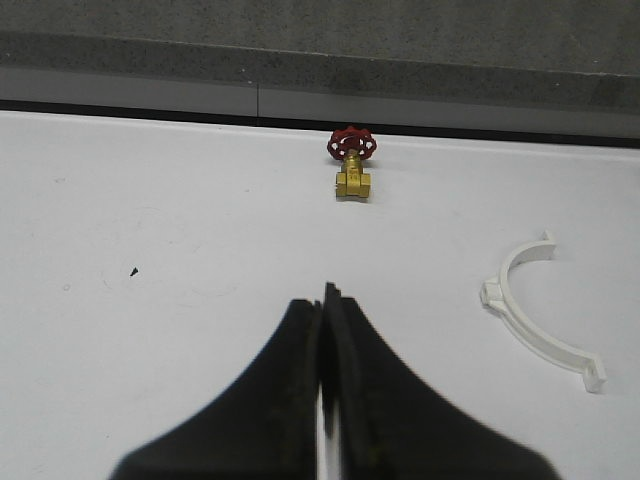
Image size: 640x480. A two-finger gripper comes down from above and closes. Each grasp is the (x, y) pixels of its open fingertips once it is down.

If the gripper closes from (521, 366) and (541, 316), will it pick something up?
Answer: Yes

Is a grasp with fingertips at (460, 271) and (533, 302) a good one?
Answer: Yes

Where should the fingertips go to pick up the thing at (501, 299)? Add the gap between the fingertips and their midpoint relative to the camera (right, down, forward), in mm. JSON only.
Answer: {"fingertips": [[469, 296], [519, 301]], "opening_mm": 41, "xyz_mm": [145, 68, 410]}

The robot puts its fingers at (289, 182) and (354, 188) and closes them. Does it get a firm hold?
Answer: No

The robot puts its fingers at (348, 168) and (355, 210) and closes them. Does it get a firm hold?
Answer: No

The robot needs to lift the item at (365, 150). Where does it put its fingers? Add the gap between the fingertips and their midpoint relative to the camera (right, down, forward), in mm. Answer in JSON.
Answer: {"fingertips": [[331, 167], [371, 171]], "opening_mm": 42, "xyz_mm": [32, -50, 510]}

